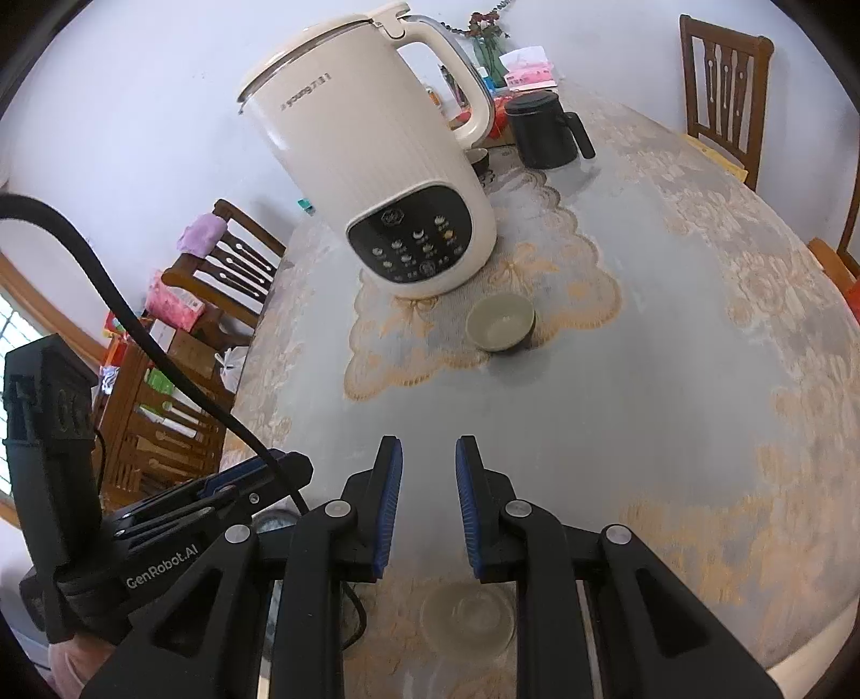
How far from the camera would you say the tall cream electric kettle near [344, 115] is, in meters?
roughly 0.194m
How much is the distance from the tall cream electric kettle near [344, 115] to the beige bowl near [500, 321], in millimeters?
roughly 218mm
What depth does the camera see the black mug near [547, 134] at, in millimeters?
roughly 355mm
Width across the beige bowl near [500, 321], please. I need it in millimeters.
roughly 58mm
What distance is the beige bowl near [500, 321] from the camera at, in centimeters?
roughly 28.6cm
